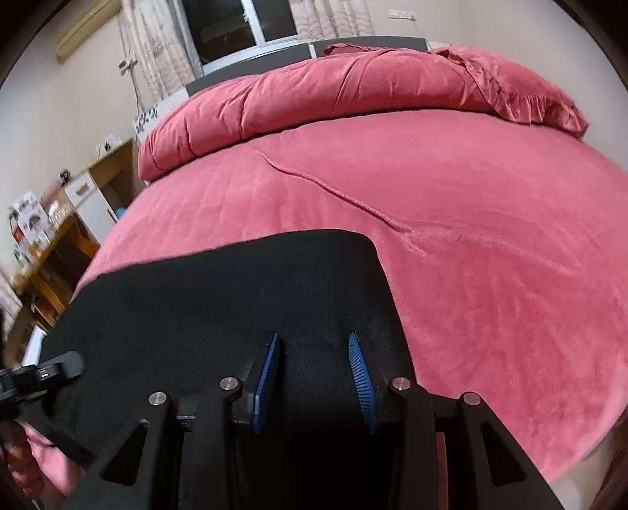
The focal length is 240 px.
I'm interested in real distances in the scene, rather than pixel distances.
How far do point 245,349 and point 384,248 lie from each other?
0.13 metres

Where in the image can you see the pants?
(235, 283)

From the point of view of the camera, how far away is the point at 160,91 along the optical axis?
1191mm

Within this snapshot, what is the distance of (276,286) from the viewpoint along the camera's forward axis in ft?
0.47

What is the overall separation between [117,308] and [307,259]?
0.18 meters

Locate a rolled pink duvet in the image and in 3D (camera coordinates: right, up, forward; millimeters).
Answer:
(334, 86), at (56, 479, 482)

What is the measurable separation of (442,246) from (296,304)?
0.431 ft

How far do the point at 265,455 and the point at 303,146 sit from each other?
0.46 meters

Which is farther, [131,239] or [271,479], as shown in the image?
[131,239]

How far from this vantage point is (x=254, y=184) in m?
0.34

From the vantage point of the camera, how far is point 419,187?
243 millimetres

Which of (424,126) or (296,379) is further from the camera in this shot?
(424,126)

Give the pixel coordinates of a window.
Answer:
(235, 23)

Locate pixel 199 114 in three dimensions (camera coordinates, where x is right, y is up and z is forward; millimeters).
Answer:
(-318, 449, 521)

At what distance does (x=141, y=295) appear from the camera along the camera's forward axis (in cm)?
17.9

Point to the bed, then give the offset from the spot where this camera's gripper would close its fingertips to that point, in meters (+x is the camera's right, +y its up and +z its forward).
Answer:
[490, 235], offset (0.162, 0.072, 0.047)

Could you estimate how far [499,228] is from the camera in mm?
178

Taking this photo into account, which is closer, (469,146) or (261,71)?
(469,146)

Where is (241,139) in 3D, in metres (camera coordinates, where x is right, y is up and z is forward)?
(-0.199, 0.379, 0.586)

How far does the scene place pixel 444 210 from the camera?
0.21 meters

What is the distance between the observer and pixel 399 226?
0.21 metres
